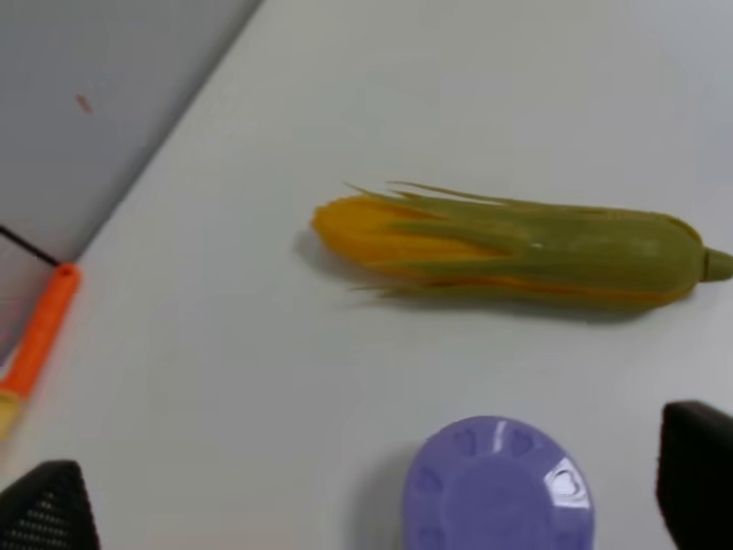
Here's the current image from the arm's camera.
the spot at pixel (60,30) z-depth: 36.5 centimeters
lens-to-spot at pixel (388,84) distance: 42.3 centimeters
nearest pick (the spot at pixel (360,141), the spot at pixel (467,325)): the spot at pixel (467,325)
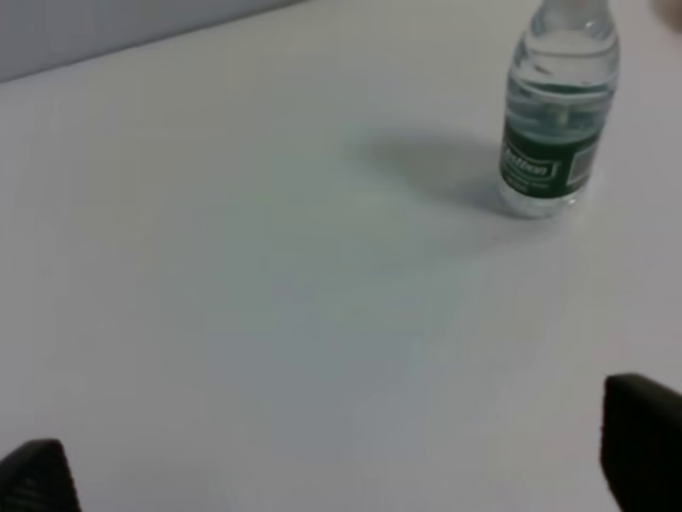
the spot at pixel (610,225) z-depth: 43.8 centimeters
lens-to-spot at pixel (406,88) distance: 54.3 centimeters
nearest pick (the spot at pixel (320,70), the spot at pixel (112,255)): the spot at pixel (112,255)
